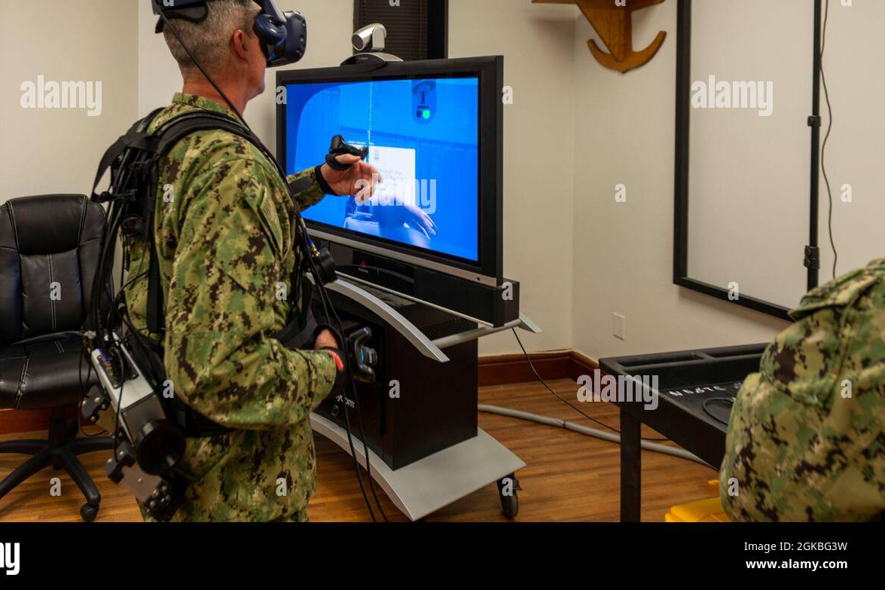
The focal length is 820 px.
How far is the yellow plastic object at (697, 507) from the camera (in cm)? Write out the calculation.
Endpoints: (664, 519), (728, 518)
True size ≈ 15.8 cm
Size in pixels = √((728 − 664)² + (519 − 518)²) = 64 px
Depth = focal length × true size / size in pixels = 820 × 15.8 / 64 = 202.4 cm
